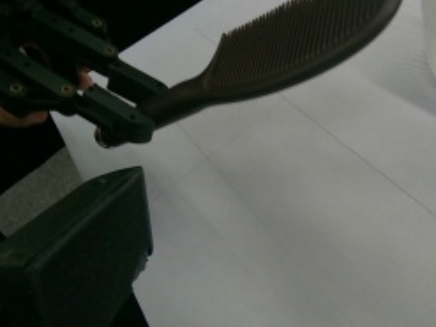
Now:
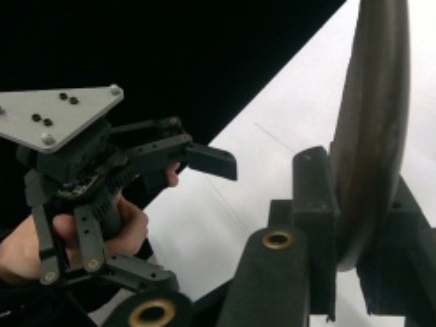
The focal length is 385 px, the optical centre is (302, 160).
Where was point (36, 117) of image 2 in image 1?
out of view
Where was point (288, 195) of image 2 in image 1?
hidden
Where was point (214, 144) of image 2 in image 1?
[146, 41]
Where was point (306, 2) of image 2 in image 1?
out of view
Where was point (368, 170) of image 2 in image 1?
moved
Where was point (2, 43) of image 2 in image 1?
out of view
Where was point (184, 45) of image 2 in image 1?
out of view
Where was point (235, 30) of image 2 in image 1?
out of view
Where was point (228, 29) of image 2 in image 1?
out of view
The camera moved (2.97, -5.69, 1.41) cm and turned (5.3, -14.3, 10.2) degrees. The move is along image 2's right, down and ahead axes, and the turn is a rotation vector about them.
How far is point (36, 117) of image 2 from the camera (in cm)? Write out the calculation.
Match in image 1: out of view, so can't triangulate
Depth: about 22.9 cm
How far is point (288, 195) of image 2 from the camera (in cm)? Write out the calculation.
Match in image 1: hidden, so can't triangulate
Depth: about 39.4 cm
